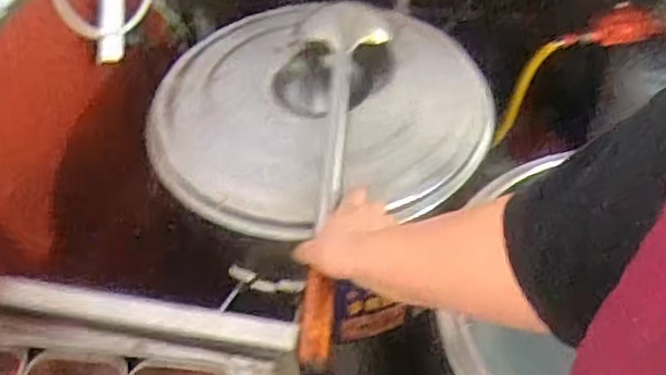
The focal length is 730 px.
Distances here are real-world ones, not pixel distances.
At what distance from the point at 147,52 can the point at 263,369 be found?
552 mm

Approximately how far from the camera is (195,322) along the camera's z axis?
744 mm

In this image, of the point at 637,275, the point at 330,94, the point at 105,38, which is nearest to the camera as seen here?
the point at 637,275

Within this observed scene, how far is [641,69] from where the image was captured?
139.1 cm

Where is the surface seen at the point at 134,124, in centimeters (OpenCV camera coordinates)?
(-30.7, -9.7, 112.4)

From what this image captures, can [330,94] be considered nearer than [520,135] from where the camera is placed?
Yes

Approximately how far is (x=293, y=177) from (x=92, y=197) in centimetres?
40.5

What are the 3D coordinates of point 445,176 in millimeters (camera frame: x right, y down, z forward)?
(132, -13, 846)

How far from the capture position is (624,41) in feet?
4.551

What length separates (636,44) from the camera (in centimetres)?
137.9

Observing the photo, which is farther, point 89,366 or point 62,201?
point 62,201

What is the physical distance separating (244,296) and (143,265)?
29.6 centimetres

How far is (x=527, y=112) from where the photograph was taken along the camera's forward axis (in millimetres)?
1415

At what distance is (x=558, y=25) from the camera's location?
4.791ft

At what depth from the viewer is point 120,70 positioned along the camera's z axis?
1.066m

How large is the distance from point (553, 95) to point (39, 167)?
0.940 metres

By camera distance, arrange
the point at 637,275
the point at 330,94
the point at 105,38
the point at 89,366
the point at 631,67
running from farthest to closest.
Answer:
1. the point at 631,67
2. the point at 105,38
3. the point at 330,94
4. the point at 89,366
5. the point at 637,275

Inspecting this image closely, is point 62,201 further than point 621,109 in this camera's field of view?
No

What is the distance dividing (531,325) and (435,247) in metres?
0.101

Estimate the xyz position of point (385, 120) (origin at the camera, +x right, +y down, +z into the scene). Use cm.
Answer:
(6.4, -8.3, 89.4)

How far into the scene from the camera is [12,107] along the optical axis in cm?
96.9

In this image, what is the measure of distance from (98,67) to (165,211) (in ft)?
0.782

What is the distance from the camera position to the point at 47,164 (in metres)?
1.042
